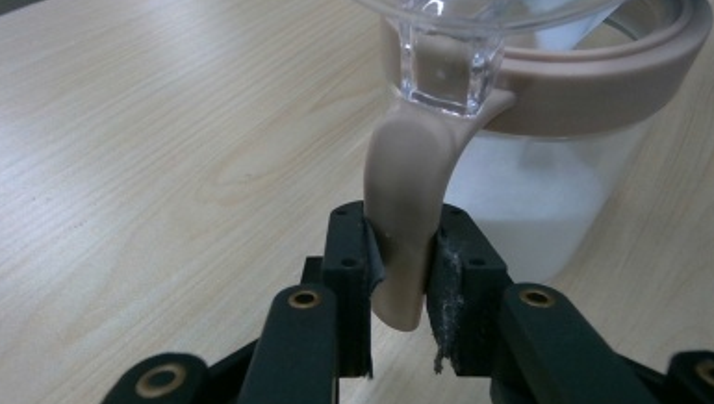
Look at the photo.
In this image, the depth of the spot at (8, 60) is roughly 30 centimetres.
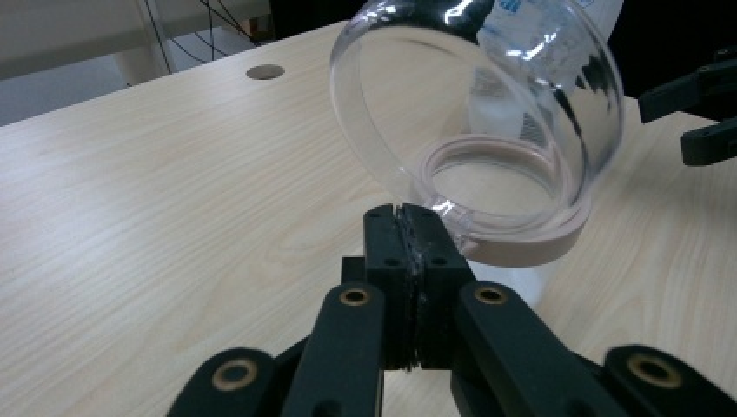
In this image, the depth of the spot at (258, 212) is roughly 29 centimetres.
